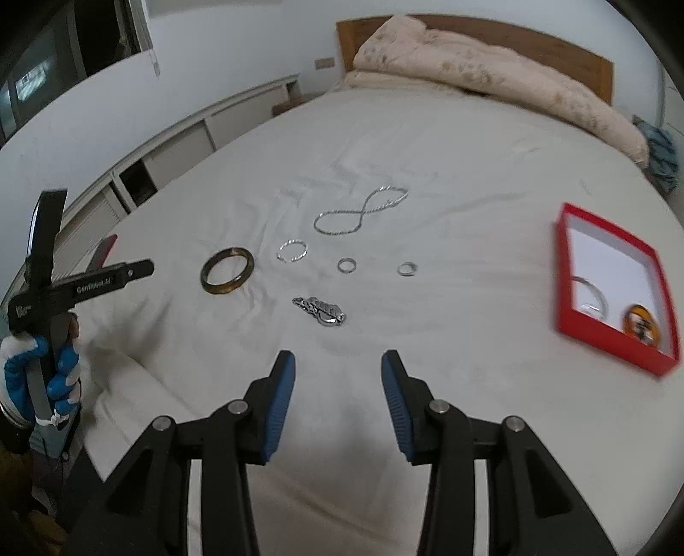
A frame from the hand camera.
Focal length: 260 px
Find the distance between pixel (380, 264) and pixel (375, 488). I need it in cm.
They're about 21.9 cm apart.
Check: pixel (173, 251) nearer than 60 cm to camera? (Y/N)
Y
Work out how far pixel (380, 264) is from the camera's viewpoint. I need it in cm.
About 28.7 cm from the camera.
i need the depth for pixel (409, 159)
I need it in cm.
Maybe 46.0 cm.
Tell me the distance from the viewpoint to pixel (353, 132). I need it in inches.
Maybe 24.2 in.
